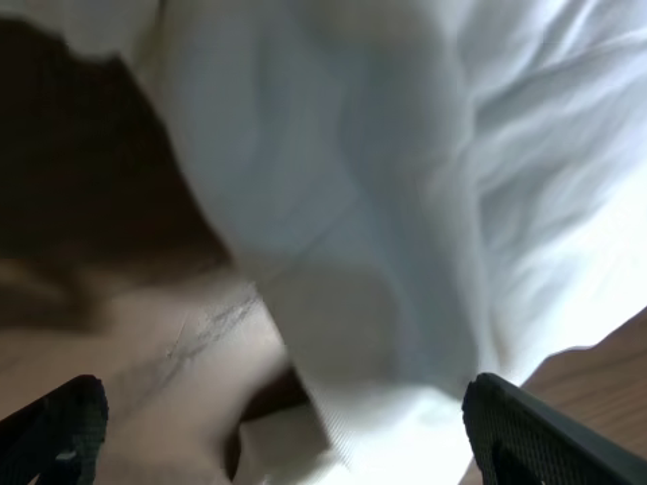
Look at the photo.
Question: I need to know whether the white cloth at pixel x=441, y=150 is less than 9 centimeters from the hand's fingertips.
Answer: yes

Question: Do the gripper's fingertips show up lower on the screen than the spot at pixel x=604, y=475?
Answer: no

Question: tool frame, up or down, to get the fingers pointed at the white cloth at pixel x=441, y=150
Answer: up

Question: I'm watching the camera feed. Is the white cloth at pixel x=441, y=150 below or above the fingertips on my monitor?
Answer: above

